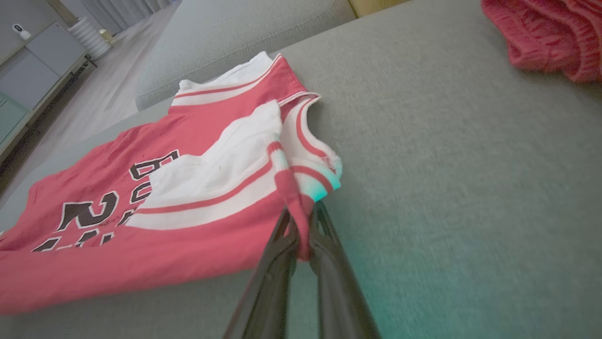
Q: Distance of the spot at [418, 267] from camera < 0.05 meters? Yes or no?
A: no
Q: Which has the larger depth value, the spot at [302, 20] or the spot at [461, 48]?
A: the spot at [302, 20]
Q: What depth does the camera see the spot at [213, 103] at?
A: 0.261 meters
